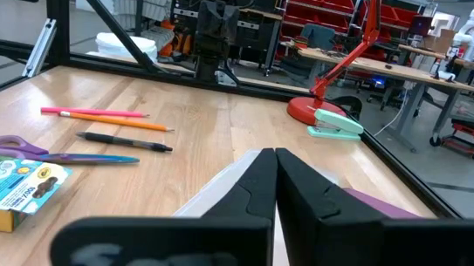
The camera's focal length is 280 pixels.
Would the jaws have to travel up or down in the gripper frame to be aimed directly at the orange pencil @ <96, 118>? down
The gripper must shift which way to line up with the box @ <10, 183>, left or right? left
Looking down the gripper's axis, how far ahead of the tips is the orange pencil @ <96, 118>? about 341 mm
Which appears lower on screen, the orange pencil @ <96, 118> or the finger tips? the finger tips
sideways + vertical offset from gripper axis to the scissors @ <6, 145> 322 mm to the left and 114 mm down
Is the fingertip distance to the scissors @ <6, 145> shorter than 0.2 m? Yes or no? no
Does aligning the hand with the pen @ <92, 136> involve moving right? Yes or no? no
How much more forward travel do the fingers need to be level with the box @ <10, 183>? about 132 mm
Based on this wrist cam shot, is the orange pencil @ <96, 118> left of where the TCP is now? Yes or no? yes
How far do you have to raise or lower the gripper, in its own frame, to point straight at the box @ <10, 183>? 105 mm down
